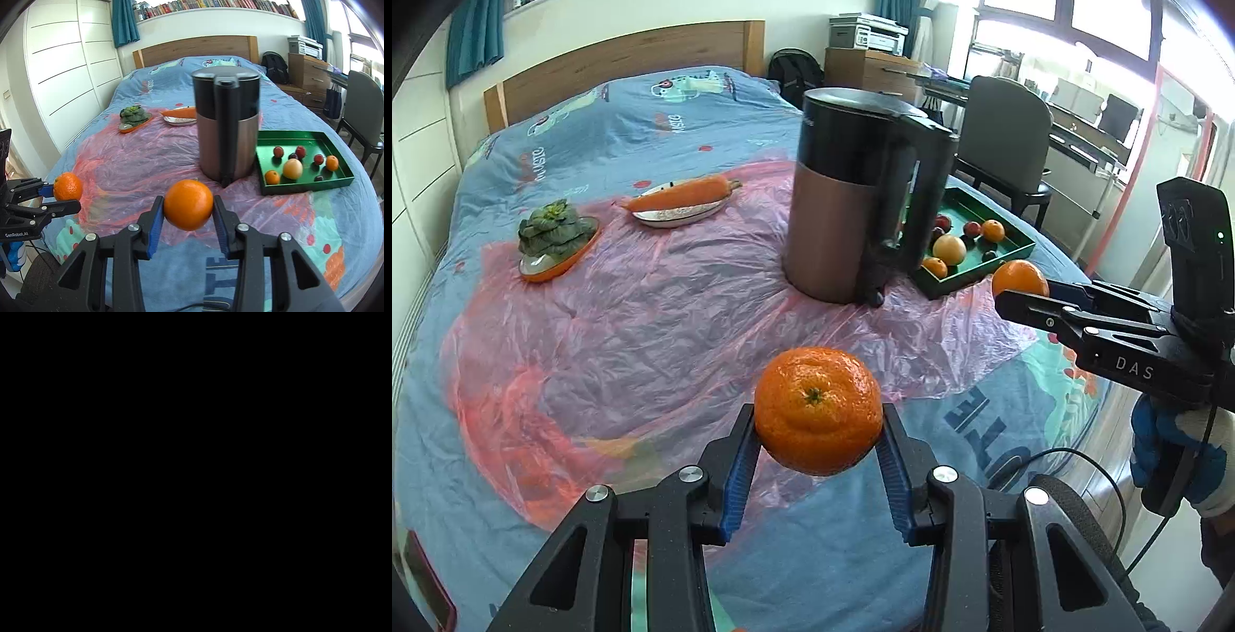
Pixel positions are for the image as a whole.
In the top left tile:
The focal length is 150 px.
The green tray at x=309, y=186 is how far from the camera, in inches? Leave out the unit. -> 9.2
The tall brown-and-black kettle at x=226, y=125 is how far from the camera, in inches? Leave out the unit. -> 7.1
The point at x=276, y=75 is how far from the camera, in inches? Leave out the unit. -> 48.8
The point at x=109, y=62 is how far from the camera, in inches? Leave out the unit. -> 53.6
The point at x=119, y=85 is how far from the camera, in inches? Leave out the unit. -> 48.4
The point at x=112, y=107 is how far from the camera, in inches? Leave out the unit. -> 40.2
